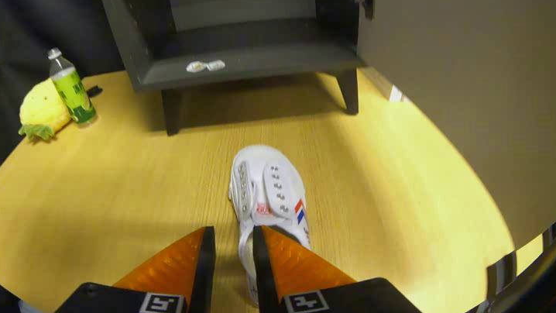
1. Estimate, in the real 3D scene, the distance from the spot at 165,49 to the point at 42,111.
340 millimeters
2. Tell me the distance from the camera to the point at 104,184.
346 millimeters
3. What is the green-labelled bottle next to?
The bottle is next to a yellow, rounded object with a bit of green at its base.
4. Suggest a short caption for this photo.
Gripper reaching for a white shoe
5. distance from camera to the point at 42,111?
382 millimeters
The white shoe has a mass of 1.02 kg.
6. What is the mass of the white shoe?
The white shoe has a mass of 1.02 kg.
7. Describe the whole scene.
A white shoe lies on a light wooden surface in front of a dark, open cabinet-like piece on short legs. A bottle with a green label and a yellow rounded object sit off to the left. The orange and black fingers of a gripper reach in from the bottom.
